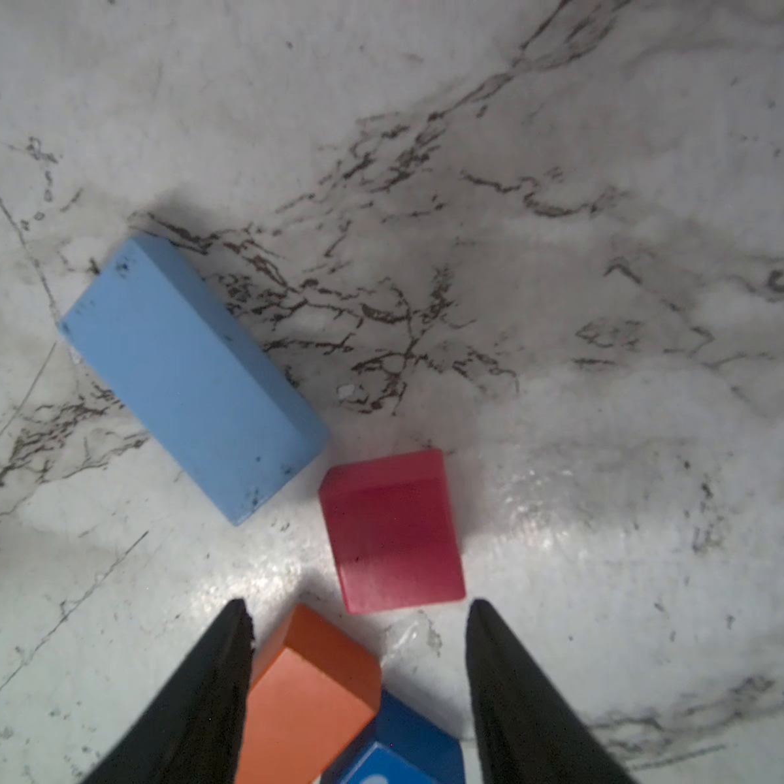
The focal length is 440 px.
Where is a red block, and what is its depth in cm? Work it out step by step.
Pixel: (390, 529)
Edges: (330, 543), (453, 523)
Apparent size = sqrt((453 - 330)^2 + (543 - 523)^2) = 125 px
Physical size: about 2.9 cm
Distance from the camera = focal length * physical size / apparent size = 440 * 2.9 / 125 = 10.2 cm
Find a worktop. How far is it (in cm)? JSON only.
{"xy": [702, 204], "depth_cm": 9.2}
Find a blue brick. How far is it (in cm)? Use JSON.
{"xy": [187, 373], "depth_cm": 9.8}
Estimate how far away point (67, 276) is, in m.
0.112
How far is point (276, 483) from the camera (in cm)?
10.1
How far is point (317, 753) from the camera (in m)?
0.116
